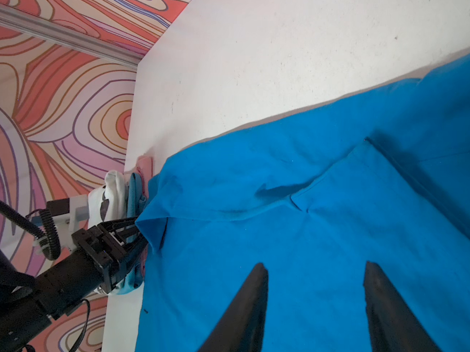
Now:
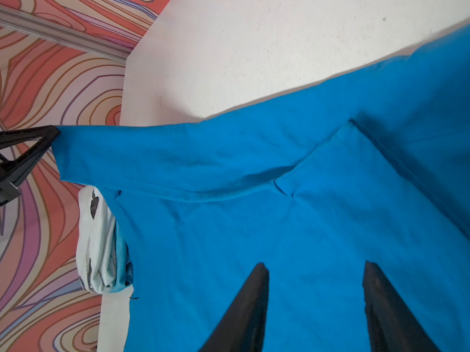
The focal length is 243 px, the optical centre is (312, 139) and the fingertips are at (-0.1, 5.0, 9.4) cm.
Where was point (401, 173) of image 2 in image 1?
[416, 190]
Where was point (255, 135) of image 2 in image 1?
[269, 152]
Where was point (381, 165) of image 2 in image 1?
[396, 182]
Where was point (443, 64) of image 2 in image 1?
[454, 84]
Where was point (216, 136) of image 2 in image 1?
[230, 153]
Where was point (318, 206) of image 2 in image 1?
[332, 222]
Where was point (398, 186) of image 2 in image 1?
[413, 202]
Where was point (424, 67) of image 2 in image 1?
[435, 90]
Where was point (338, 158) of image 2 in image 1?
[353, 174]
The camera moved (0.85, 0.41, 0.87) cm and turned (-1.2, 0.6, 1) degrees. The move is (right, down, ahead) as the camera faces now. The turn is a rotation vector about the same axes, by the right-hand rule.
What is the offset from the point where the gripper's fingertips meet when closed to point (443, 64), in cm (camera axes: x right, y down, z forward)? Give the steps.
In image 1: (454, 84)
Lens distortion: small, but non-square pixels can throw off triangulation
Depth by eye ≈ 13.1 cm
Right of the camera ≈ 7.1 cm
Down from the camera ≈ -3.8 cm
From the fingertips = (right, down, depth) - fingertips = (7.1, -3.8, 13.1) - (-0.1, 5.0, 9.4) = (7.2, -8.8, 3.7) cm
Between the fingers? no
